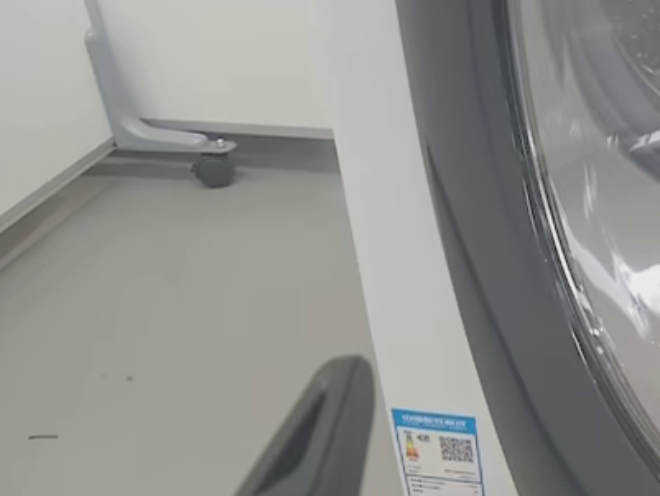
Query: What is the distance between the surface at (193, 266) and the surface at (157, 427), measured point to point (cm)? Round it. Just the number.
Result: 29
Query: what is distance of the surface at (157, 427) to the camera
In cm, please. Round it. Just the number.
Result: 82
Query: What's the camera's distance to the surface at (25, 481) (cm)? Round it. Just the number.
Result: 79
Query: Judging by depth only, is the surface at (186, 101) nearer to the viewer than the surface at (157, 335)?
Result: No.
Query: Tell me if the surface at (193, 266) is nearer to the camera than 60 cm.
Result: No.
